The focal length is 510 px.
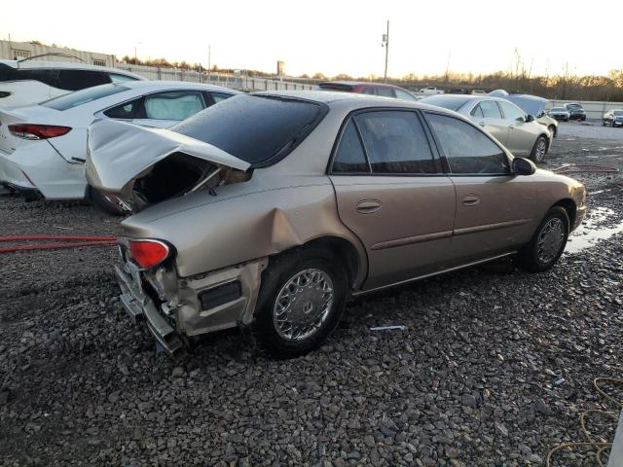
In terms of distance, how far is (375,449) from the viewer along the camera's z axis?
8.19ft

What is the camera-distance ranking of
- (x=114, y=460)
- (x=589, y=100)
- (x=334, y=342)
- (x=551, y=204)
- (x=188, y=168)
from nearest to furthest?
(x=114, y=460), (x=188, y=168), (x=334, y=342), (x=551, y=204), (x=589, y=100)

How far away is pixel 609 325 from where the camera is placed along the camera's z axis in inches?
156

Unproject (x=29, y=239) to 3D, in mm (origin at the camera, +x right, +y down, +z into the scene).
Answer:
(-2778, 62, 5008)

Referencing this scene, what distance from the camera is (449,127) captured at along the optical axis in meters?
4.00

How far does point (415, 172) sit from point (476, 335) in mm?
1256

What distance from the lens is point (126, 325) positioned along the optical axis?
3465 millimetres

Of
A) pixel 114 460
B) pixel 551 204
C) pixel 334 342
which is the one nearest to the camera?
pixel 114 460

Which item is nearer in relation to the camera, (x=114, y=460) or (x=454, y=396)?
(x=114, y=460)

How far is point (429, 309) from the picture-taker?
4.02 metres

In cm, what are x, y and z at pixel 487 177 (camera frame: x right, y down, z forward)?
(144, -46, 416)

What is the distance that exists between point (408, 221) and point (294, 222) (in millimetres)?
1007

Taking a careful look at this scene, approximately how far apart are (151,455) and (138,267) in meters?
0.98

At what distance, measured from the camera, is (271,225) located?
2814 millimetres

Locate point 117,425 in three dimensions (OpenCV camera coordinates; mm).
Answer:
(-977, 967, 2557)

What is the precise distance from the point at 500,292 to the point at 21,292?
3.92 meters

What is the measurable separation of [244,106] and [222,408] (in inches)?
83.7

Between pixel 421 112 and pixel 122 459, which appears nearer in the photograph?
pixel 122 459

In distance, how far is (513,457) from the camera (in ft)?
8.22

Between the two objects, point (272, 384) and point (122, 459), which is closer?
point (122, 459)

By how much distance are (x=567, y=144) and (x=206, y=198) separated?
1850 centimetres

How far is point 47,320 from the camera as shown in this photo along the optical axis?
3473 millimetres

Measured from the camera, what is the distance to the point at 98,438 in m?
2.46
